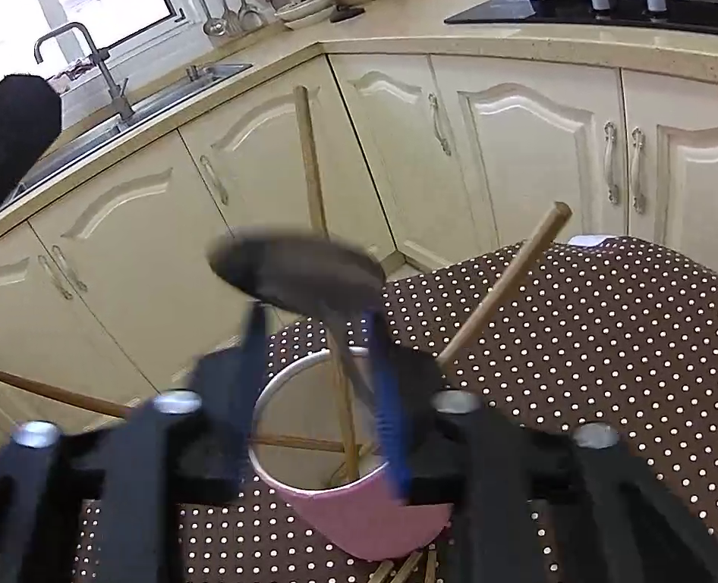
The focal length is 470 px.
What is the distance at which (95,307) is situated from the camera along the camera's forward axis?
1.04 m

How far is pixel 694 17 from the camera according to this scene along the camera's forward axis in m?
0.43

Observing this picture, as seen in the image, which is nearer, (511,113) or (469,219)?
(511,113)

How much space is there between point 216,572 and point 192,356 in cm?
107.0

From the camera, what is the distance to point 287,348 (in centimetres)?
39.8

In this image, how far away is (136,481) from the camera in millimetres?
58

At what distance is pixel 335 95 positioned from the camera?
1.14 metres

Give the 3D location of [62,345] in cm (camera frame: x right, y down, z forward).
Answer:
(-75.1, 17.4, 103.5)

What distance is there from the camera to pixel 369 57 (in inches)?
36.99

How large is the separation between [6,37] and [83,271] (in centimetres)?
96.2

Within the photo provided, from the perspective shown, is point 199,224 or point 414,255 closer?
point 199,224

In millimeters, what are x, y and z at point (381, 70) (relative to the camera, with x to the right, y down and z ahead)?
(55, -477, 938)

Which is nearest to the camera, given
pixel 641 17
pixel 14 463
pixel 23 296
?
pixel 14 463

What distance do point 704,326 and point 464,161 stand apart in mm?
720

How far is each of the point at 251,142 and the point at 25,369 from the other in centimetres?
86.3

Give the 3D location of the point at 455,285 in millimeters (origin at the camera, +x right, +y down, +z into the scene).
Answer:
(81, -4, 394)

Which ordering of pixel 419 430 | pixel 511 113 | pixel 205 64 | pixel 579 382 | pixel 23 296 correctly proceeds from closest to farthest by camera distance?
pixel 419 430 < pixel 579 382 < pixel 511 113 < pixel 23 296 < pixel 205 64

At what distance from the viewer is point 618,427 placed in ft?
0.81

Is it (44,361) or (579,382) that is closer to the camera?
(579,382)

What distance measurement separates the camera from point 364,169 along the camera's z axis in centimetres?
129.0

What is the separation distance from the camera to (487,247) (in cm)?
104.8

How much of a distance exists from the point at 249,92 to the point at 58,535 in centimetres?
111.7

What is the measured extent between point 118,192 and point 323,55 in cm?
61.7
